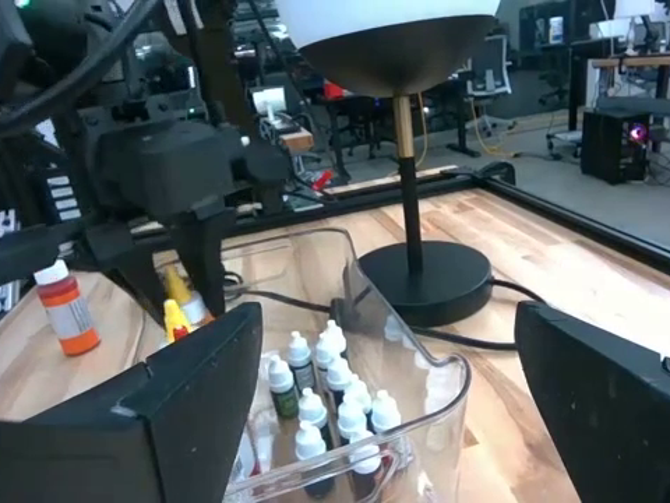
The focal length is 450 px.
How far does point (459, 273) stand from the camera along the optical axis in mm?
453

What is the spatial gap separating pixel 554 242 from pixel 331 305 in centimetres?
29.2

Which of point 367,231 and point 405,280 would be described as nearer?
point 405,280

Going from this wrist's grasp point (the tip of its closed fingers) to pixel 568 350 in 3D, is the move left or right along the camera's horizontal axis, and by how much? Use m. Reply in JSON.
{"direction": "right", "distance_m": 0.029}

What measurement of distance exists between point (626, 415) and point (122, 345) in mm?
494

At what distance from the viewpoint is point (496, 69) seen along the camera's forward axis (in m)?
3.710

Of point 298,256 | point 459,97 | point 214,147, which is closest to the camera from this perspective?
point 214,147

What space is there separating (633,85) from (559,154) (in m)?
0.758

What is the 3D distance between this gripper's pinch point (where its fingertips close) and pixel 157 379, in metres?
0.058

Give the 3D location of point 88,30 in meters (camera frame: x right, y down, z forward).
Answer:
(-0.127, -0.115, 0.241)

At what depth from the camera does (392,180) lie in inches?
33.42

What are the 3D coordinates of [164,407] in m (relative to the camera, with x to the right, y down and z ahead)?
(-0.023, 0.021, 0.063)

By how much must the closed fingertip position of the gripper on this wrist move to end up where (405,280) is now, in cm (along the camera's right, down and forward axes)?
(5.6, 1.0, 35.5)

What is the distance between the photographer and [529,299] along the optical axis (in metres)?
0.436

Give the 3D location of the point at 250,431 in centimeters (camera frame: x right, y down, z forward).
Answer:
(-5.9, 12.7, 32.4)

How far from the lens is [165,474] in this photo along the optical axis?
64 millimetres

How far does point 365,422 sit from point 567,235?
16.53 inches

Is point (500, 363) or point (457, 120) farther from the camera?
point (457, 120)

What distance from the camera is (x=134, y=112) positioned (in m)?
0.239

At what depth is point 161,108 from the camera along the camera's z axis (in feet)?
0.798

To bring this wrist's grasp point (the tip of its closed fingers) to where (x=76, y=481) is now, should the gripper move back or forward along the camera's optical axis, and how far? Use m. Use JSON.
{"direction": "back", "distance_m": 0.062}

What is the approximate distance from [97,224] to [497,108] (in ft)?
14.795

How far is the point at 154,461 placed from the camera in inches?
2.39

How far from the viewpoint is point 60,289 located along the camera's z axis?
1.486 ft

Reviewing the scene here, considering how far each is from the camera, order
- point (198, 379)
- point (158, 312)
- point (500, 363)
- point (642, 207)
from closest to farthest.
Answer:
1. point (198, 379)
2. point (158, 312)
3. point (500, 363)
4. point (642, 207)

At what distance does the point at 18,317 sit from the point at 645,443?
0.680m

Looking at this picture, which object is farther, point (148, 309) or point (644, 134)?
point (644, 134)
